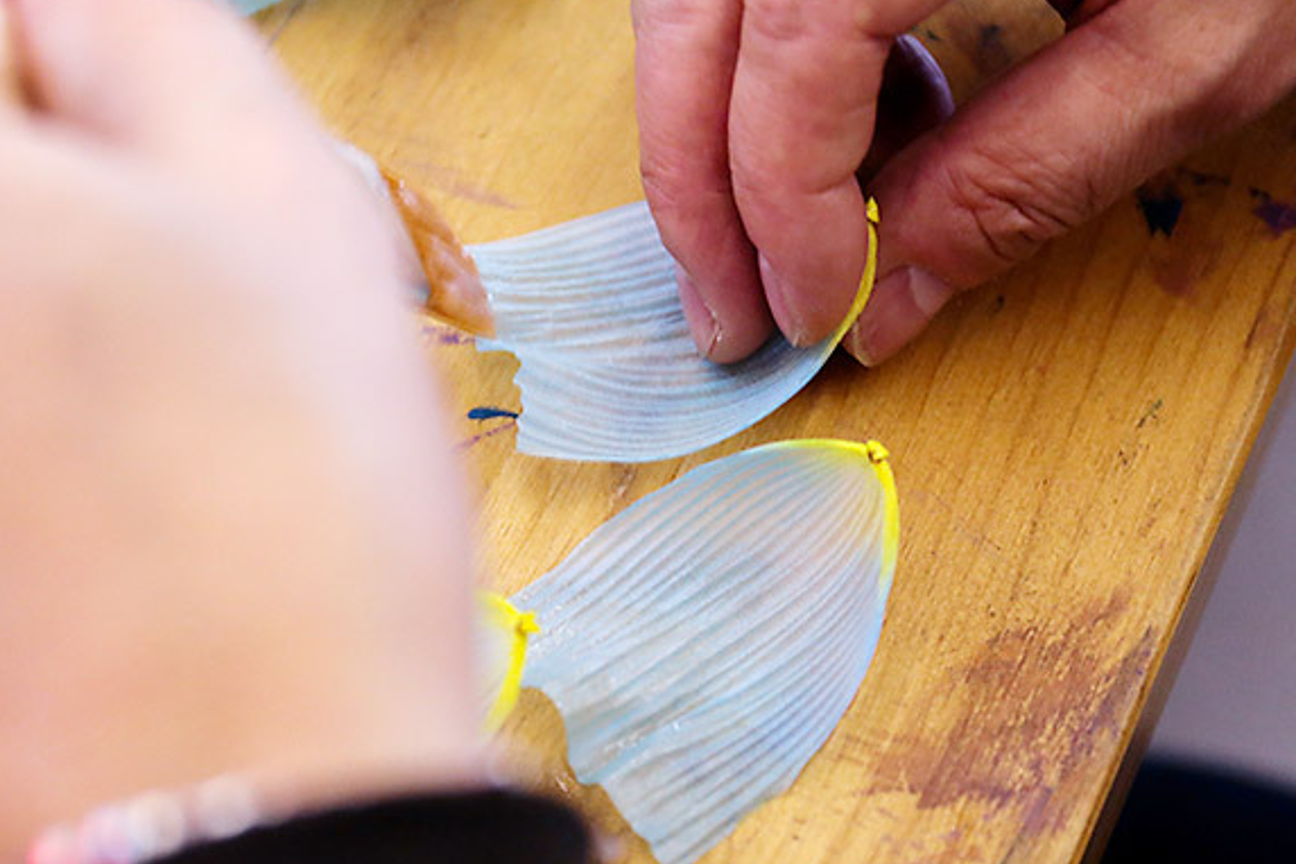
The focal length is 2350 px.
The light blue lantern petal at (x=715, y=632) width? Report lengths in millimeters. 44
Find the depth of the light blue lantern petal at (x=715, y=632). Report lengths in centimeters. 33.6
